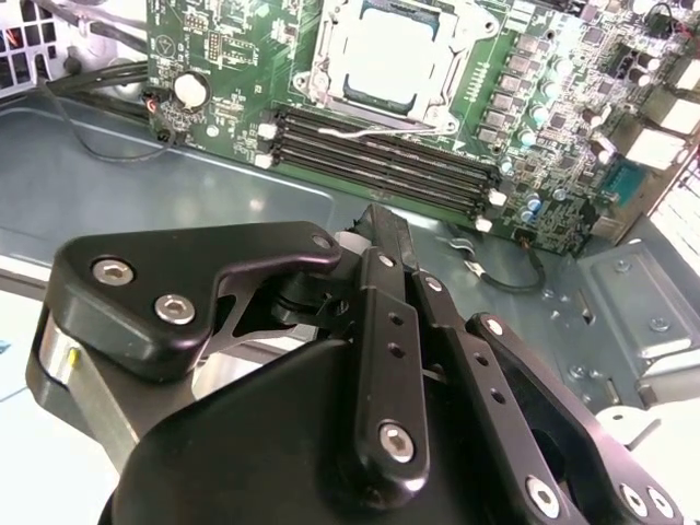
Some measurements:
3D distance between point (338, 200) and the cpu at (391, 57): 95 mm
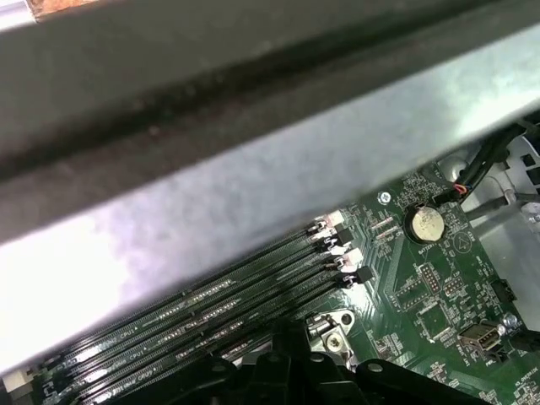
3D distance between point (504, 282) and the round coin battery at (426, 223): 59 mm
